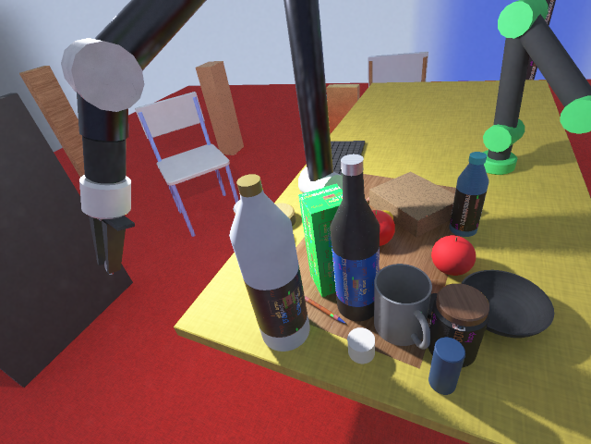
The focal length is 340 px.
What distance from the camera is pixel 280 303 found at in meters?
0.503

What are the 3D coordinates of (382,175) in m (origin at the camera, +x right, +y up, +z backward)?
(0.256, 0.137, -0.990)

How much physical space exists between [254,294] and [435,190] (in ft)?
1.761

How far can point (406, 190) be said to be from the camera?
0.827 m

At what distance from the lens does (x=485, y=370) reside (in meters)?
0.505

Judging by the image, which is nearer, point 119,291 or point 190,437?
point 190,437

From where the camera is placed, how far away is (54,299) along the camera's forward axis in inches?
67.06

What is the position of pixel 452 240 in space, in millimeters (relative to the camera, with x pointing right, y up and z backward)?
(293, -35, -631)

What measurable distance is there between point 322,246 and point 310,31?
0.344m

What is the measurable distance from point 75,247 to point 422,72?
2.507 meters

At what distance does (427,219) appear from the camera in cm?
74.3

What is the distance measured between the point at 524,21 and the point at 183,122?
7.067 feet

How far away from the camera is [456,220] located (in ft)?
2.389

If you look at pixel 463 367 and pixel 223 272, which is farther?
pixel 223 272

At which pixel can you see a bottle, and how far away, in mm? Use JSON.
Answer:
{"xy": [469, 196], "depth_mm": 678}

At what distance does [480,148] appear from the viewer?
3.407ft

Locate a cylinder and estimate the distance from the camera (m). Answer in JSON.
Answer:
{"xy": [446, 365], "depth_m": 0.442}

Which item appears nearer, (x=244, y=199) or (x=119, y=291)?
(x=244, y=199)

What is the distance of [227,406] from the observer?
1.437 m
